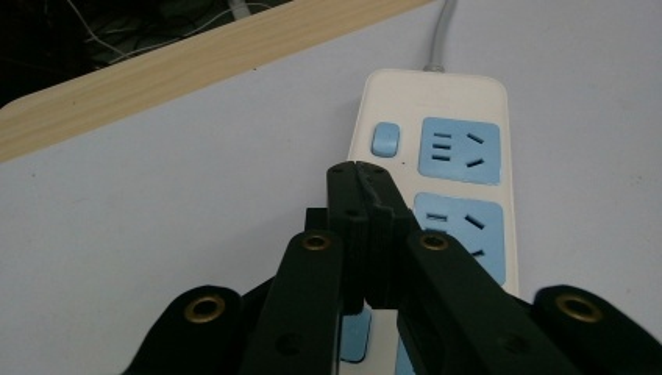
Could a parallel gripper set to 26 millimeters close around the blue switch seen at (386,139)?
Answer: Yes
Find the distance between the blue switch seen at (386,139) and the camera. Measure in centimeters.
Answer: 15.6 centimeters
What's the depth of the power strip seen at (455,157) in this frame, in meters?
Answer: 0.149 meters
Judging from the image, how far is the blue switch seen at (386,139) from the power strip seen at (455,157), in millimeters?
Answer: 31 millimeters
